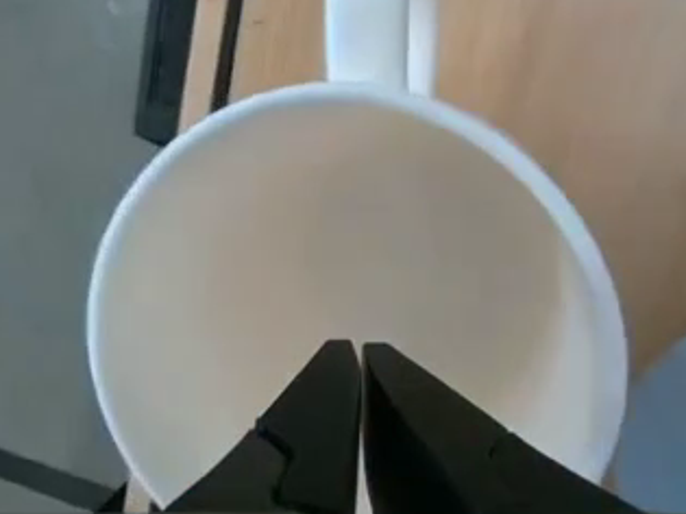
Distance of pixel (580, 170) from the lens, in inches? 7.3 inches
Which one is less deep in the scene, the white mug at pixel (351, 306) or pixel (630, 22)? The white mug at pixel (351, 306)
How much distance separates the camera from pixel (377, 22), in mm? 119 millimetres
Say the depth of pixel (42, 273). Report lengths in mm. 1366 millimetres
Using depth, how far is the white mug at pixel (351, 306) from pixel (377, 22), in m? 0.055 metres
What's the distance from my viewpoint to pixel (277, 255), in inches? 5.3 inches
